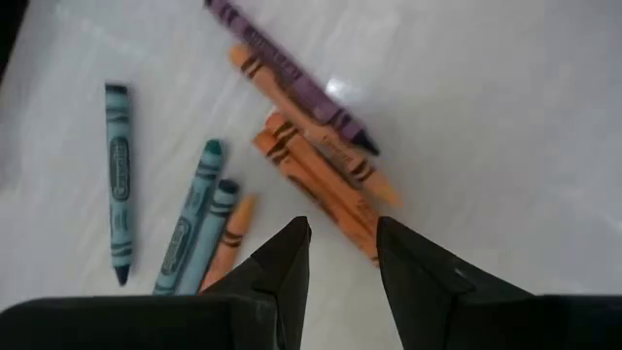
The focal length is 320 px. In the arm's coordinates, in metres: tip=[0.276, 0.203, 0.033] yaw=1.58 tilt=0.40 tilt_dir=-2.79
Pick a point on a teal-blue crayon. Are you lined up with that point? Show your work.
Teal-blue crayon: pixel (225, 193)
Going straight down, the gripper lands at: (344, 228)
Offset right in the picture ≈ -0.049 m
Offset up in the picture ≈ 0.013 m
Picture right, in the arm's axes = (cos(yaw), sin(yaw)) = (cos(1.58), sin(1.58)) = (-0.009, 1.000)
Picture up, in the arm's axes = (-sin(yaw), cos(yaw)) = (-1.000, -0.009)
Move = offset right * picture right + offset up * picture up = -0.049 * (-0.009, 1.000) + 0.013 * (-1.000, -0.009) = (-0.013, -0.049) m
Goal = tip + move = (0.276, 0.203) + (-0.013, -0.049) = (0.263, 0.154) m
Distance to move = sqrt((-0.013)^2 + (-0.049)^2) = 0.051 m
Lined up (within 0.02 m)? 0.051 >= 0.02, so no
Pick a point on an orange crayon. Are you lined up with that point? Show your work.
Orange crayon: pixel (346, 157)
Going straight down, the gripper lands at: (344, 228)
Offset right in the picture ≈ 0.001 m
Offset up in the picture ≈ 0.027 m
Picture right, in the arm's axes = (cos(yaw), sin(yaw)) = (cos(1.58), sin(1.58)) = (-0.009, 1.000)
Picture up, in the arm's axes = (-sin(yaw), cos(yaw)) = (-1.000, -0.009)
Move = offset right * picture right + offset up * picture up = 0.001 * (-0.009, 1.000) + 0.027 * (-1.000, -0.009) = (-0.027, 0.001) m
Goal = tip + move = (0.276, 0.203) + (-0.027, 0.001) = (0.249, 0.204) m
Distance to move = sqrt((-0.027)^2 + 0.001^2) = 0.027 m
Lined up (within 0.02 m)? 0.027 >= 0.02, so no
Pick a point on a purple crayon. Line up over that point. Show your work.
Purple crayon: pixel (331, 115)
Going straight down, the gripper lands at: (344, 228)
Offset right in the picture ≈ -0.004 m
Offset up in the picture ≈ 0.043 m
Picture right, in the arm's axes = (cos(yaw), sin(yaw)) = (cos(1.58), sin(1.58)) = (-0.009, 1.000)
Picture up, in the arm's axes = (-sin(yaw), cos(yaw)) = (-1.000, -0.009)
Move = offset right * picture right + offset up * picture up = -0.004 * (-0.009, 1.000) + 0.043 * (-1.000, -0.009) = (-0.043, -0.004) m
Goal = tip + move = (0.276, 0.203) + (-0.043, -0.004) = (0.233, 0.199) m
Distance to move = sqrt((-0.043)^2 + (-0.004)^2) = 0.043 m
Already lined up (within 0.02 m)? 0.043 >= 0.02, so no
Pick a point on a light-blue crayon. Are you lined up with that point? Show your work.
Light-blue crayon: pixel (118, 100)
Going straight down, the gripper lands at: (344, 228)
Offset right in the picture ≈ -0.096 m
Offset up in the picture ≈ 0.054 m
Picture right, in the arm's axes = (cos(yaw), sin(yaw)) = (cos(1.58), sin(1.58)) = (-0.009, 1.000)
Picture up, in the arm's axes = (-sin(yaw), cos(yaw)) = (-1.000, -0.009)
Move = offset right * picture right + offset up * picture up = -0.096 * (-0.009, 1.000) + 0.054 * (-1.000, -0.009) = (-0.053, -0.096) m
Goal = tip + move = (0.276, 0.203) + (-0.053, -0.096) = (0.223, 0.107) m
Distance to move = sqrt((-0.053)^2 + (-0.096)^2) = 0.110 m
Lined up (within 0.02 m)? 0.110 >= 0.02, so no
